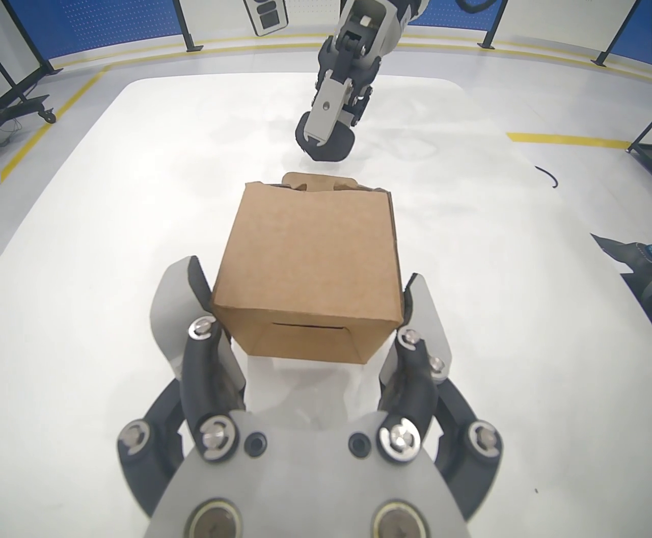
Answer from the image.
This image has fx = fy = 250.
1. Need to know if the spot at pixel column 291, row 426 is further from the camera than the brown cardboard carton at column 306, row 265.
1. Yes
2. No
1. Yes
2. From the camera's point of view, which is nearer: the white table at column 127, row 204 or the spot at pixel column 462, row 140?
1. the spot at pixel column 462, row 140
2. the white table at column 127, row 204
2. the white table at column 127, row 204
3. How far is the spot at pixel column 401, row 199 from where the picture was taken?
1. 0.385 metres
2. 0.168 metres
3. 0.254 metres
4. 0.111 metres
3. 0.254 metres
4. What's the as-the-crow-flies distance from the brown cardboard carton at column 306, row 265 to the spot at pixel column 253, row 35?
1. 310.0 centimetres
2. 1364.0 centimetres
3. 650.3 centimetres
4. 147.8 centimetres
1. 310.0 centimetres
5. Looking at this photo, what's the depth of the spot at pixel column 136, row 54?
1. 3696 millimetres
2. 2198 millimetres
2. 2198 millimetres
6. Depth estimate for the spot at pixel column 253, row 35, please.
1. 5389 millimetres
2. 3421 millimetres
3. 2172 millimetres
3. 2172 millimetres
